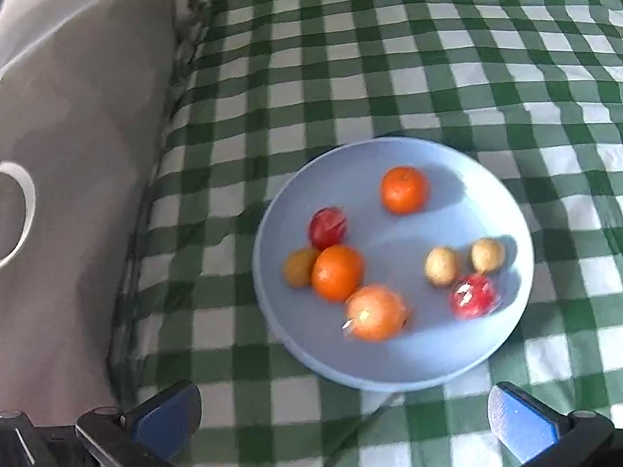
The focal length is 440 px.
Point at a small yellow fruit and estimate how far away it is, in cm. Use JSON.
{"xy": [299, 264], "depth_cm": 30.9}
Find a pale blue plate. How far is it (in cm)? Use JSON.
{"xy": [471, 204], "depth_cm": 33.1}
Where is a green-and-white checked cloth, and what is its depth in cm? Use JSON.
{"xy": [471, 16], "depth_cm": 43.2}
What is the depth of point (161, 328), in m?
0.32
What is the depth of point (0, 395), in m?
0.19
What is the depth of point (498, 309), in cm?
29.1
